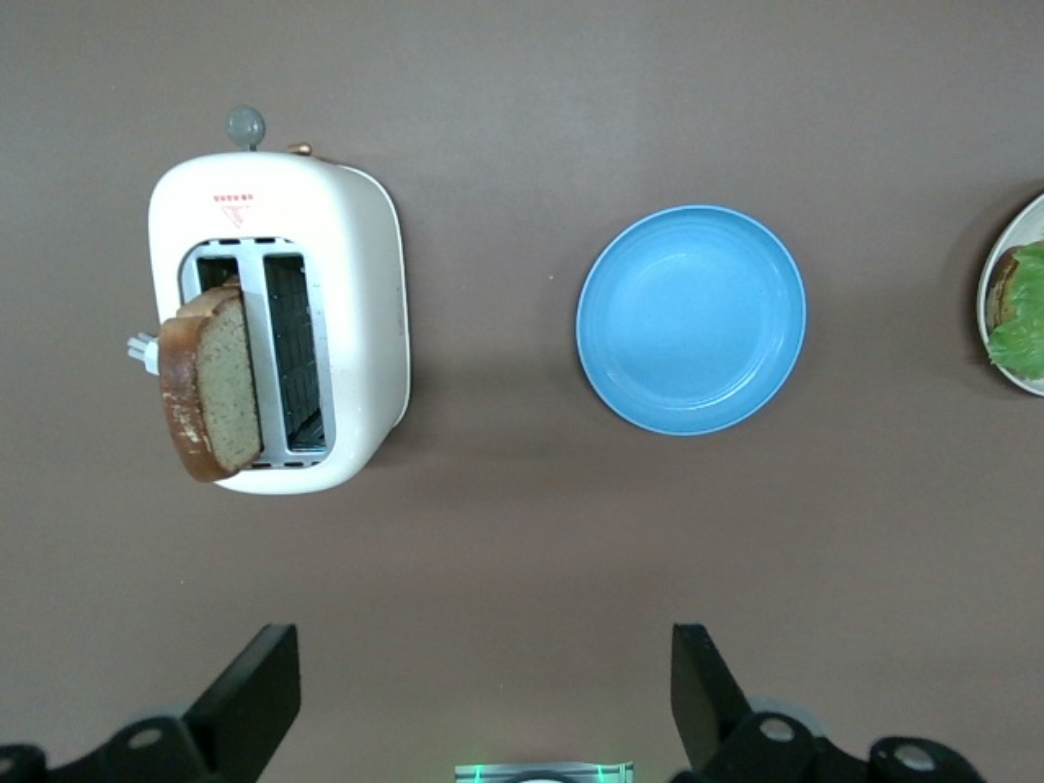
width of the blue plate near (692, 318) (cm): 19.8
nearer item, the white toaster near (351, 294) vs the blue plate near (692, 318): white toaster
